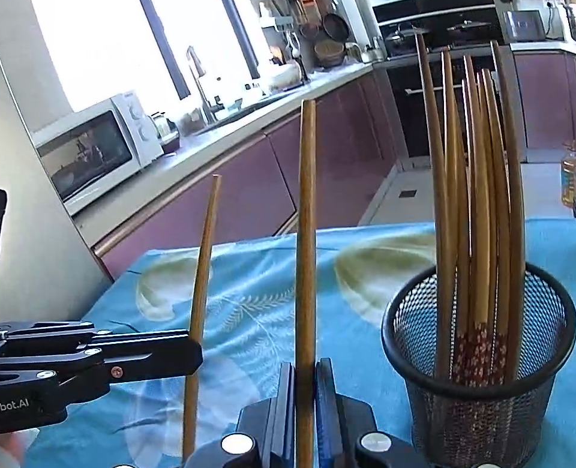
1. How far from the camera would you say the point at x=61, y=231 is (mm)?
539
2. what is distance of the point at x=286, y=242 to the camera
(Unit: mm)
436
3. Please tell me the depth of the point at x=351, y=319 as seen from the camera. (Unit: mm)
308
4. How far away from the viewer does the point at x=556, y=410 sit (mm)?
160
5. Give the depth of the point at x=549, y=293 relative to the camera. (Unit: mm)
138
